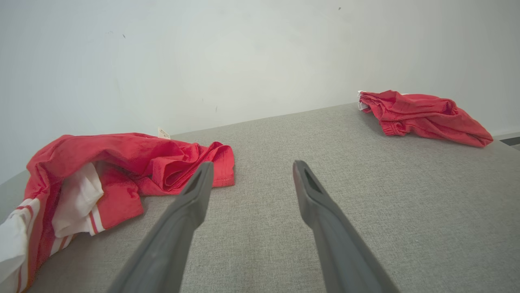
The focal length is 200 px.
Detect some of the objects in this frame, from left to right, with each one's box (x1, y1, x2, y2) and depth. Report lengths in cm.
red cloth garment: [17, 133, 234, 292]; 26.5 cm
red cloth garment: [359, 90, 493, 147]; 27.1 cm

